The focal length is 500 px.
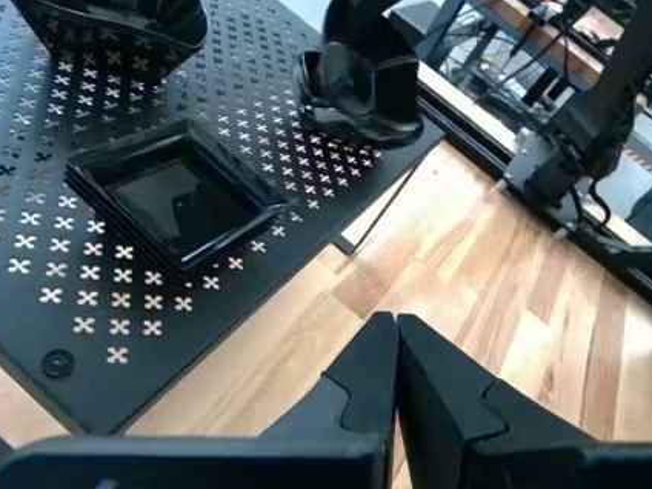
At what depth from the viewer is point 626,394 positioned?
20.92 inches

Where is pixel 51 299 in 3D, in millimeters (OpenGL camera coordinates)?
(-96, -19, -179)

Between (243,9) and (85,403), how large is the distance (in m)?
0.32

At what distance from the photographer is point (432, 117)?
736 millimetres

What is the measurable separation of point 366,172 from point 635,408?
44.3 cm

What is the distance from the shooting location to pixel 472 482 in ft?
0.19

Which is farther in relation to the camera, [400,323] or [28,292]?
[28,292]

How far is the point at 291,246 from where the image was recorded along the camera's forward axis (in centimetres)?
24.5

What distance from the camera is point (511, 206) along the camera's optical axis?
698 millimetres

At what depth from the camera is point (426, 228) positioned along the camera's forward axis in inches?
22.59

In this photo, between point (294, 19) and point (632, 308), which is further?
point (632, 308)

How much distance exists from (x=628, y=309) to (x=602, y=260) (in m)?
0.08

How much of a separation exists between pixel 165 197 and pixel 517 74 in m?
3.19

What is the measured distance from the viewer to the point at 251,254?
0.754ft

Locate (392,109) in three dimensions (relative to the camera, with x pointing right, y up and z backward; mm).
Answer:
(43, 86, -320)

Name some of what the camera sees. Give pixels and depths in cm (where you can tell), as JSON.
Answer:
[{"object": "square plate", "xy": [177, 203], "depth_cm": 21.5}, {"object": "deeper dish", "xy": [108, 9]}]

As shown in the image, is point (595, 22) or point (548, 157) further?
point (595, 22)

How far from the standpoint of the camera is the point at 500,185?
71.3 centimetres
